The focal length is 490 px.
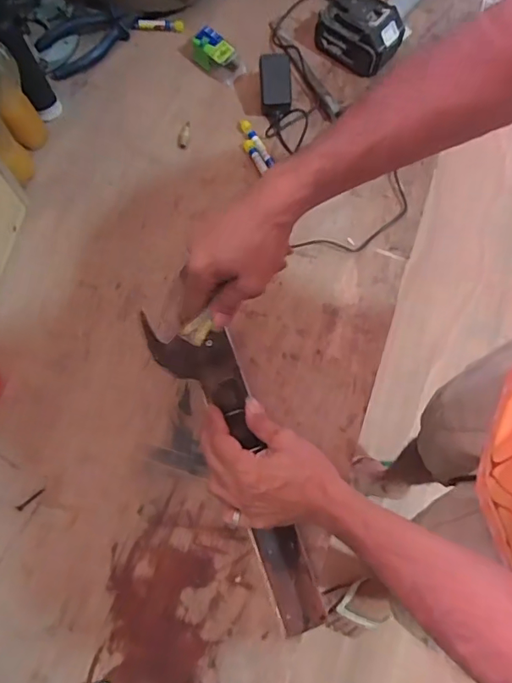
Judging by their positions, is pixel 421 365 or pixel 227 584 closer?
pixel 227 584

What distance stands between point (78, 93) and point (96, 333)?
1.213 ft

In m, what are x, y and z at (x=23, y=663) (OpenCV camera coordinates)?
(-0.236, 0.326, 0.496)

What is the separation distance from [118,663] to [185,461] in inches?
8.08

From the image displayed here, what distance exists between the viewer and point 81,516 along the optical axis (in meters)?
0.534

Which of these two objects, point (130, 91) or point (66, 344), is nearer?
point (66, 344)

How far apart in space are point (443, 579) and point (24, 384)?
1.567 ft

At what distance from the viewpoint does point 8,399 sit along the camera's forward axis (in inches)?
22.26

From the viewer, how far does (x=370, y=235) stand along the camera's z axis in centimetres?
64.3

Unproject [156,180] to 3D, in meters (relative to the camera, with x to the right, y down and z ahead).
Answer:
(-0.138, -0.221, 0.659)

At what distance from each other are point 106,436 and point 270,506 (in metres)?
0.211

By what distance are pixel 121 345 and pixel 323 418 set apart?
10.21 inches

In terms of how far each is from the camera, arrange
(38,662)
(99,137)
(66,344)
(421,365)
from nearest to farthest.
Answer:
(38,662), (66,344), (99,137), (421,365)

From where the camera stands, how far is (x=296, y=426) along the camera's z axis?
57.1 centimetres

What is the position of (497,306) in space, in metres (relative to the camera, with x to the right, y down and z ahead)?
(0.669, -0.098, 1.367)

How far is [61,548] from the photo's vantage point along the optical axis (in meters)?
0.524

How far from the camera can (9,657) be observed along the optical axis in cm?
49.8

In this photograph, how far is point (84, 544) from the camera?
527mm

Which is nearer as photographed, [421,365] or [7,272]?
[7,272]

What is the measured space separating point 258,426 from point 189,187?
34.5cm

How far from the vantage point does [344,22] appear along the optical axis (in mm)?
677

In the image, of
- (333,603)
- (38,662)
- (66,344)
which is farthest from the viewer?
(333,603)

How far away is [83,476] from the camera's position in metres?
0.545
